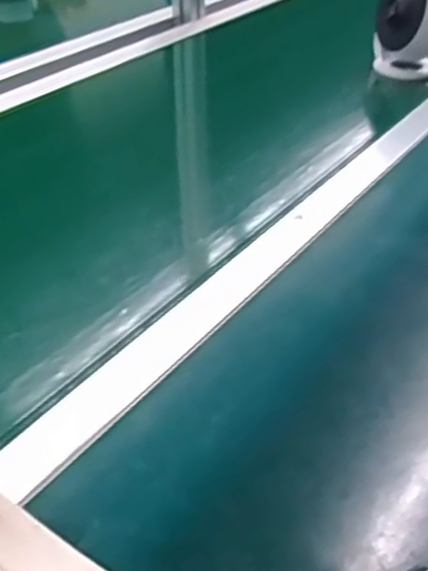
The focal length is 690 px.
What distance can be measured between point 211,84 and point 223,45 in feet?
0.219

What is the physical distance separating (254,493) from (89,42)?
959mm

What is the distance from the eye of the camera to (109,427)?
1.421 feet

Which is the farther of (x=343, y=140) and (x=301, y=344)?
(x=343, y=140)

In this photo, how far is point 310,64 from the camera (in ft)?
3.863

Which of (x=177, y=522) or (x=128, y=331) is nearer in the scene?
(x=177, y=522)

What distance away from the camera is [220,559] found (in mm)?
354

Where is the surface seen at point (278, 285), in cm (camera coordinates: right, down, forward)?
(5.3, 0.2, 56.8)

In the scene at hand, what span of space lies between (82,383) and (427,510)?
0.780 ft

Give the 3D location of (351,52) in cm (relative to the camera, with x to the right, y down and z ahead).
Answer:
(22.0, -36.5, 113.8)

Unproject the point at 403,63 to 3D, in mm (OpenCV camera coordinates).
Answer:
(265, -304, 991)

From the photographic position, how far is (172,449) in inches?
16.38

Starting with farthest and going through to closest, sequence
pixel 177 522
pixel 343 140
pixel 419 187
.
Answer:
pixel 343 140 > pixel 419 187 > pixel 177 522

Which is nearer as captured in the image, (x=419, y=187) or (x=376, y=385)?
(x=376, y=385)

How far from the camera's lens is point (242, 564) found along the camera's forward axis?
0.352 metres

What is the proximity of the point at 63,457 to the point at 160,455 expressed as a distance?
57mm

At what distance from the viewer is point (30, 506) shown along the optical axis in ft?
1.235

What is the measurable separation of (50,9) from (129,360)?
1471 millimetres

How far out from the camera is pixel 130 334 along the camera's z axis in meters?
0.515

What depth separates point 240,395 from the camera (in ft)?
1.503

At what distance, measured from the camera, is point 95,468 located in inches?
15.88

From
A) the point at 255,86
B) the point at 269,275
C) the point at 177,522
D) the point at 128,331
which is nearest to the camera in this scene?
the point at 177,522

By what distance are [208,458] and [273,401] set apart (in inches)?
2.61
